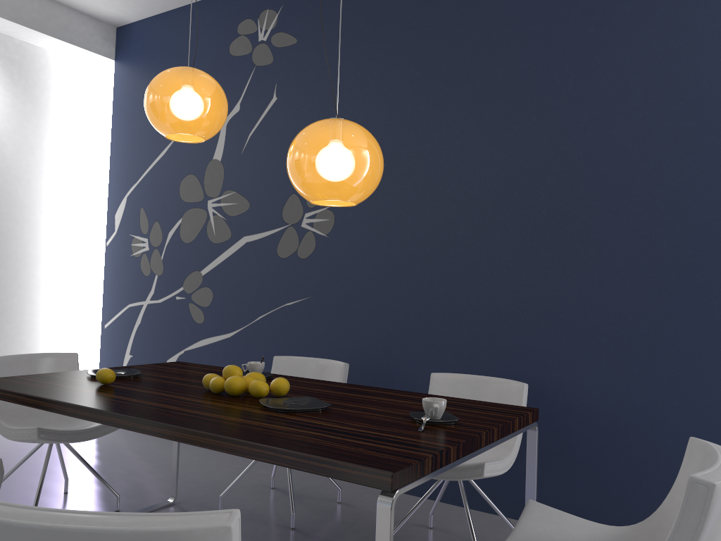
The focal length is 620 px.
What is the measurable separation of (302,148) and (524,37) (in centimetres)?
196

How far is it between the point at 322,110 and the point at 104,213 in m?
2.71

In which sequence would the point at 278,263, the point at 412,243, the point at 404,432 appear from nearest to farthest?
the point at 404,432, the point at 412,243, the point at 278,263

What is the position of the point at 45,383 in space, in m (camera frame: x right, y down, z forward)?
(-1.30, 0.47, 2.58)

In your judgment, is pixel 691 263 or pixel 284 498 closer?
pixel 691 263

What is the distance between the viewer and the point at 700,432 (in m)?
2.95

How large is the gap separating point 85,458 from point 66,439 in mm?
1448

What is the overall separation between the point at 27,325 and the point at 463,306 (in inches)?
148

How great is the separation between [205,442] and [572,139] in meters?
2.51

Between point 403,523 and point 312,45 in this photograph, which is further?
point 312,45

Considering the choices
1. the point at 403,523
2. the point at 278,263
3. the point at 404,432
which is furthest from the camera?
the point at 278,263

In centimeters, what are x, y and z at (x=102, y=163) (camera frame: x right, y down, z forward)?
(-241, -99, 582)

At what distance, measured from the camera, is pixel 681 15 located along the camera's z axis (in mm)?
3079

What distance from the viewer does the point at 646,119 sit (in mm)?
3145

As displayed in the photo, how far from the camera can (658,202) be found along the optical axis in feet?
10.2

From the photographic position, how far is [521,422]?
7.33ft

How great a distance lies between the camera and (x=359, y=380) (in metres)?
4.00

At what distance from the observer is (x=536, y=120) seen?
3.45m

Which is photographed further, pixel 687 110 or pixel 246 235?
pixel 246 235

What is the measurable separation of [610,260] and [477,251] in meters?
0.73

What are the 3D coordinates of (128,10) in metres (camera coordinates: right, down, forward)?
(-1.94, -2.18, 5.23)

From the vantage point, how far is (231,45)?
15.7 feet

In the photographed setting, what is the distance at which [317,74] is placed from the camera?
14.1 ft
